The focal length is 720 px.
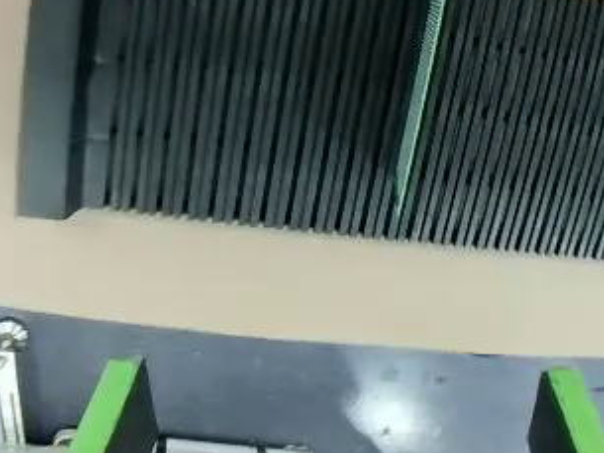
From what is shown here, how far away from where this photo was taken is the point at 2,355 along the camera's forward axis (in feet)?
4.486

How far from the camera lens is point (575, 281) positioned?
504mm

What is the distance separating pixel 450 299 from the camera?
0.495 meters

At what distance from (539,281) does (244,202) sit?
0.227 metres

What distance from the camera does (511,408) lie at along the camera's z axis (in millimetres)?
1719

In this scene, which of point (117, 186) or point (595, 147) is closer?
point (117, 186)

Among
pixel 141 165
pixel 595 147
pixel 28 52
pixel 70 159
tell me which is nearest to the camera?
pixel 28 52

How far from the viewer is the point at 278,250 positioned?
46.2 cm

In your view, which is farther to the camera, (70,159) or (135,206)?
(135,206)

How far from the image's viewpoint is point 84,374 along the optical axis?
1.507 meters

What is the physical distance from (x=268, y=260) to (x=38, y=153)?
16.6cm

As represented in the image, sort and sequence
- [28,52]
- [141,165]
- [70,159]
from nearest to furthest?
[28,52] < [70,159] < [141,165]

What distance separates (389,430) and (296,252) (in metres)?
1.338

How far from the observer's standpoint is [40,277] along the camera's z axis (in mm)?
449

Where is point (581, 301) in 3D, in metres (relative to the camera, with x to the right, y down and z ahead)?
(0.213, 0.060, 0.512)

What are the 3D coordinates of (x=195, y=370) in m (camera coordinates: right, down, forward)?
(-0.238, 0.323, 1.545)

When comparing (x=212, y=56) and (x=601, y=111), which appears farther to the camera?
(x=601, y=111)

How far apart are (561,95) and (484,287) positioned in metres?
0.149

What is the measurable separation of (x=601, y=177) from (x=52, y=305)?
0.382 m

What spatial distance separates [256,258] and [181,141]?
9.7 centimetres

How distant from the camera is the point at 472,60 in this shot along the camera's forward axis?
414mm

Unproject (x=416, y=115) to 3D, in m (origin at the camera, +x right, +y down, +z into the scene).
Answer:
(0.065, -0.063, 0.395)

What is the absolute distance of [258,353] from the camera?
1.554 m
